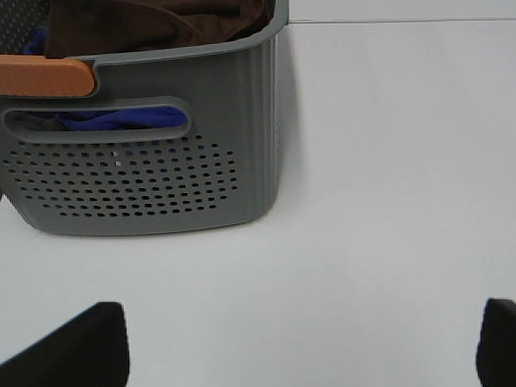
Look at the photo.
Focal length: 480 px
Toward which side of the frame must the orange handle be moved to get to the dark reddish-brown towel at [158, 15]? Say left or right. right
In terms of distance from the camera, is the dark reddish-brown towel at [158, 15] closer or farther than the orange handle? farther
Up or down in the image: which way must the orange handle move to reach the grey perforated basket at [138, 169]? down
Quick check: is the blue cloth at [118, 120] to the right of the end effector? no
Based on the image, should the gripper go left or right to approach the grey perforated basket at [138, 169]? left
With the orange handle as the reference, is the dark reddish-brown towel at [158, 15] down or up on screen? up
Which direction in the image, down or up, should the dark reddish-brown towel at [158, 15] be moved toward the blue cloth at [118, 120]? down
gripper goes 20in forward, fingertips past the blue cloth at [118, 120]? yes
